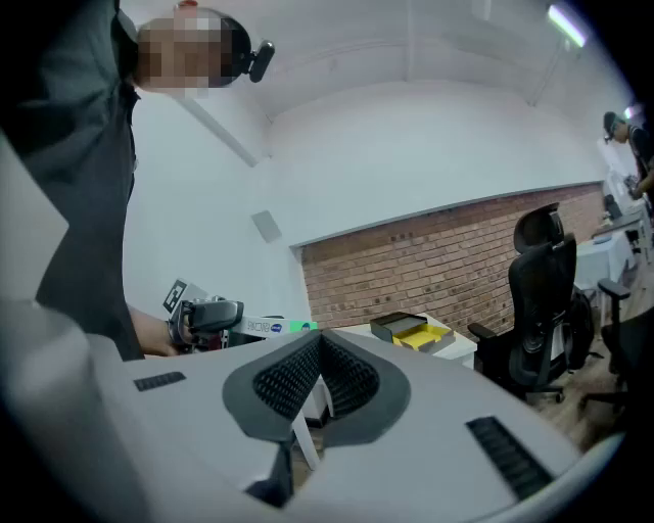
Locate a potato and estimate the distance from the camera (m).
I can't see the potato here.
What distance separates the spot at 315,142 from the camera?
~1.220 m
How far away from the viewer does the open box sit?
~0.619 m
